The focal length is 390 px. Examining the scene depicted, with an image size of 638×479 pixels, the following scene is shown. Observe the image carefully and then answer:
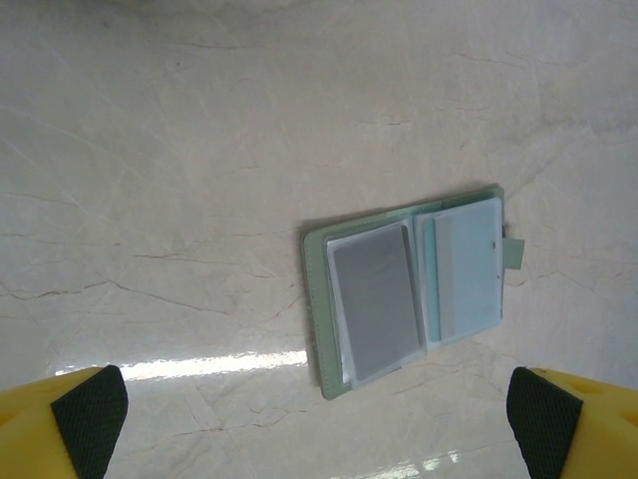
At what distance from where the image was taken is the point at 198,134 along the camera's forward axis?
18.3cm

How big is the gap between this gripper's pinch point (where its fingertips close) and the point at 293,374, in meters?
0.145

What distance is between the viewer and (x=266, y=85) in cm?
19.3

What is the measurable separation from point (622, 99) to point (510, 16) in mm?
148

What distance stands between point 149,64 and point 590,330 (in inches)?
16.57

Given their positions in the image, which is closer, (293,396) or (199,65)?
(199,65)

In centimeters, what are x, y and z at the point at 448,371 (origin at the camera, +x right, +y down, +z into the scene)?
(10.0, 9.7, 28.9)

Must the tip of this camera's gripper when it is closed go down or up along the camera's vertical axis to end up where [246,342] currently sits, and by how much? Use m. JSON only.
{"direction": "down", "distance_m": 0.020}

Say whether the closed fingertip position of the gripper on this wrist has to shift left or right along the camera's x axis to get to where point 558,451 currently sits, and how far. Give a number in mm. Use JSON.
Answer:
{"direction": "right", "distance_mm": 47}

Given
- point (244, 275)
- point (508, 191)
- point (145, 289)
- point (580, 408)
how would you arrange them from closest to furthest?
1. point (580, 408)
2. point (145, 289)
3. point (244, 275)
4. point (508, 191)

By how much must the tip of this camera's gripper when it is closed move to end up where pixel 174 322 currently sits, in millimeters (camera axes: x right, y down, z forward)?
(-70, 6, 102)

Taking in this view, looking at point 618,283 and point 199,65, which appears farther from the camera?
point 618,283

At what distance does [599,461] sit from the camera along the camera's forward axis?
65 mm

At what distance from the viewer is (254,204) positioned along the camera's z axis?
0.660ft

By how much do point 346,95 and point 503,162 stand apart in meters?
0.134

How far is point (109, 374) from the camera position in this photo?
0.283 ft

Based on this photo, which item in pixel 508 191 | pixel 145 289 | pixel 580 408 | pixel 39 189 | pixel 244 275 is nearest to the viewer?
pixel 580 408

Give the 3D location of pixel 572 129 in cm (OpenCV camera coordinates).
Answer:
(20.1, -8.6, 30.0)

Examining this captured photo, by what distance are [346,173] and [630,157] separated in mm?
290

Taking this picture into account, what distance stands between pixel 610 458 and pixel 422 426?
0.250 meters

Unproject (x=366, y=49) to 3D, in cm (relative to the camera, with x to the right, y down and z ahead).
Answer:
(2.9, -10.4, 21.2)

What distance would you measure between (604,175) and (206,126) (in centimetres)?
33.3

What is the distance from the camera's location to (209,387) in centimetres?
20.9

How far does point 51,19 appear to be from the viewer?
151mm

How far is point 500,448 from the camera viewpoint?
33.8 cm

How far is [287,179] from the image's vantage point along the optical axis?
0.207 metres
